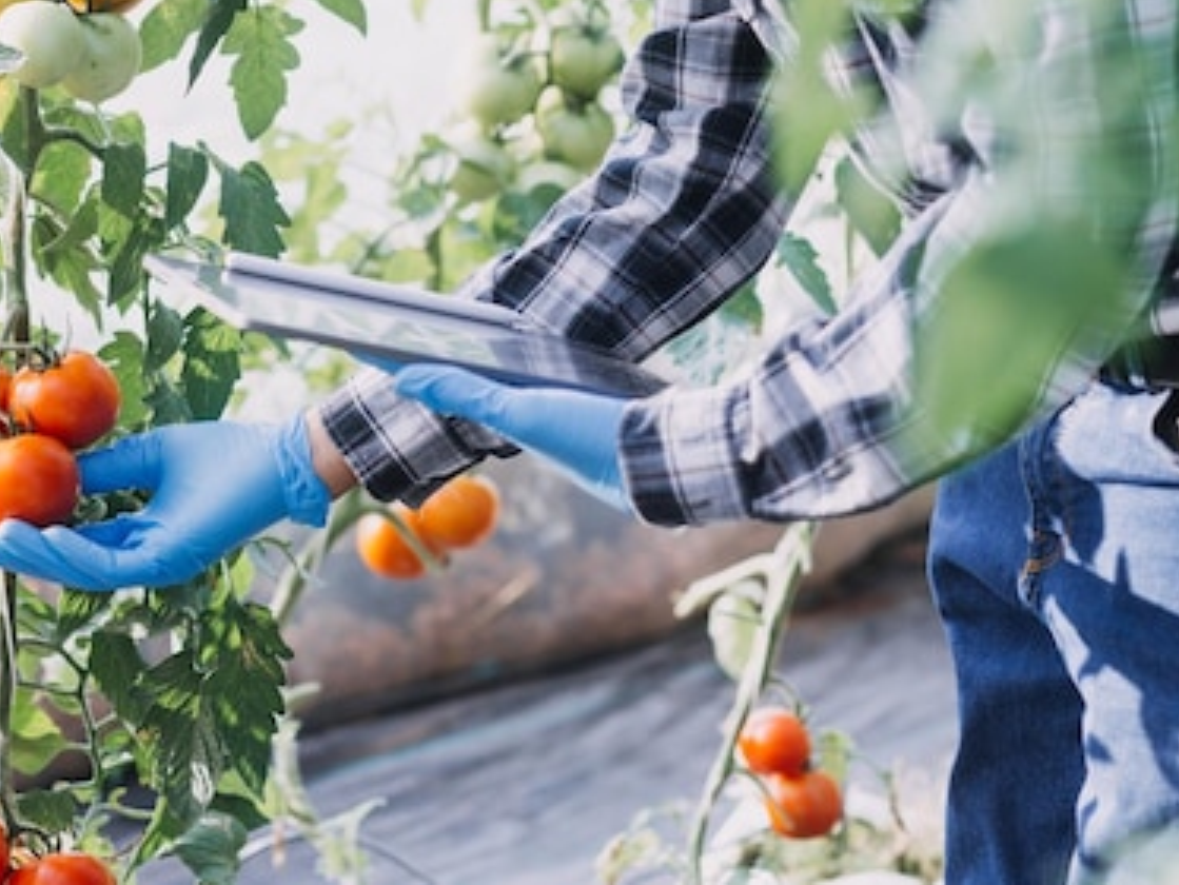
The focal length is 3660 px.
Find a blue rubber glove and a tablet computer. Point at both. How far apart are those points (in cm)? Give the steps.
Blue rubber glove: pixel (178, 507), depth ≈ 183.3 cm
Tablet computer: pixel (393, 320), depth ≈ 170.7 cm
Offset in the image plane ≈ 15.0 cm
Depth offset = 183.3 − 170.7 = 12.6 cm
Distance = √(offset in the image plane² + depth offset²) = √(15.0² + 12.6²) = 19.6 cm
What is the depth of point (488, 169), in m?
2.32
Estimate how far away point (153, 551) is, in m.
1.81
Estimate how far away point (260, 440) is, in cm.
185.6
